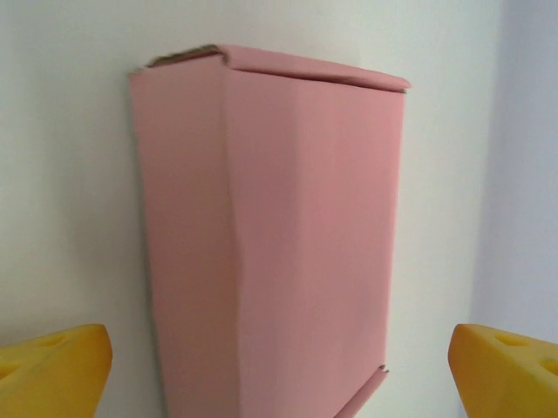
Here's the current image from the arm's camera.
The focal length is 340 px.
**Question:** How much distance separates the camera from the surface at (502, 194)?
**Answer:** 483 millimetres

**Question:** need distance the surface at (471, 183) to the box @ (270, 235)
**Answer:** 379 millimetres

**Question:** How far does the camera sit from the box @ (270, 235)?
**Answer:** 97 millimetres

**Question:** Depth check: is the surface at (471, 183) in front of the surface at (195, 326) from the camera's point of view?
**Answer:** nope

